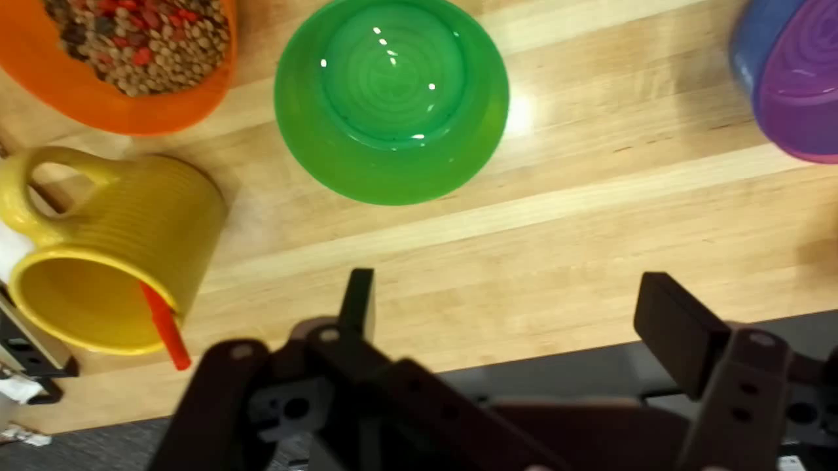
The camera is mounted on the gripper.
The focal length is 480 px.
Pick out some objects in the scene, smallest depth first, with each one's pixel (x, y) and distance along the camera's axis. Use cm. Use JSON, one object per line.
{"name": "orange bowl", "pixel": [30, 53], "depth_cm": 24.3}
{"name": "purple bowl", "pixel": [784, 53], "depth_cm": 26.3}
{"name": "red stick", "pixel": [162, 317], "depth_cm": 26.4}
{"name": "yellow mug", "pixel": [156, 221], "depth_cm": 28.1}
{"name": "green bowl", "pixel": [383, 102], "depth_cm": 29.5}

